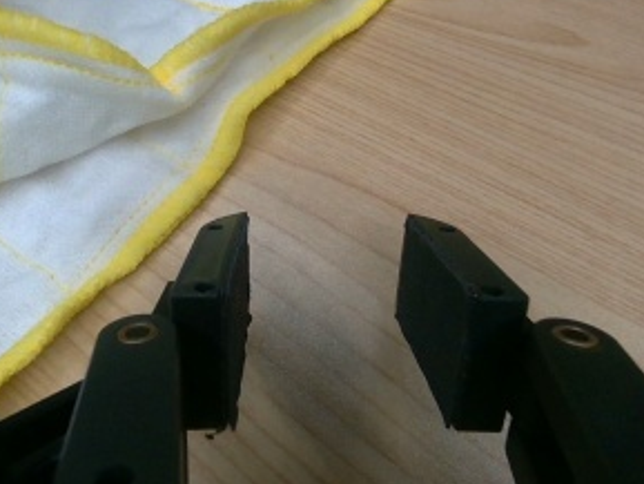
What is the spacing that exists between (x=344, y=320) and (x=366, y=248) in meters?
0.021

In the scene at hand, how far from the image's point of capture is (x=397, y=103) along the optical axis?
15.3 centimetres

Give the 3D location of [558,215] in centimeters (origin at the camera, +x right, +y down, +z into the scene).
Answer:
(6.3, -0.7, 13.6)

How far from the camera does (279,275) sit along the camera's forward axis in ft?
0.400

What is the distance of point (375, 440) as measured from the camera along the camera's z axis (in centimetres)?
10.4

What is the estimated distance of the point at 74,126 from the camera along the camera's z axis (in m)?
0.123

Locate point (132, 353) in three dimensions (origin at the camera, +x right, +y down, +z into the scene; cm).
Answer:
(-2.5, 1.5, 6.1)

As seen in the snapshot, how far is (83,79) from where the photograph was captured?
0.383 ft

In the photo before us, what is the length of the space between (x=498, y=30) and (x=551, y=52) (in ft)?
0.063

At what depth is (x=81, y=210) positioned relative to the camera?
0.126 metres

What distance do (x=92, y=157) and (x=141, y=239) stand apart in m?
0.033

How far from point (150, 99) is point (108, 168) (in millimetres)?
24

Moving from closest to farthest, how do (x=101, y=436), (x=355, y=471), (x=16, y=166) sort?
(x=101, y=436) < (x=355, y=471) < (x=16, y=166)

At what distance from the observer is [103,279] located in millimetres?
117

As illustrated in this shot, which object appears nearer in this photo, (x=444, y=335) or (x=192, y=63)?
(x=444, y=335)

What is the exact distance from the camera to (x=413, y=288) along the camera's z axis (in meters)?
0.092

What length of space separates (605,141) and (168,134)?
0.424 ft

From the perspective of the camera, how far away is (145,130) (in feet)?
0.459

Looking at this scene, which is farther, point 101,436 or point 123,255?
point 123,255

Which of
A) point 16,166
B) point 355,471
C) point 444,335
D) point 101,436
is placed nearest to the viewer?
point 101,436

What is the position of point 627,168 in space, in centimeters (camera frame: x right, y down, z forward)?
(8.7, -2.1, 14.5)

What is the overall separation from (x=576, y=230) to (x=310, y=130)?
3.05 inches

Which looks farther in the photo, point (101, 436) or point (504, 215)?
point (504, 215)
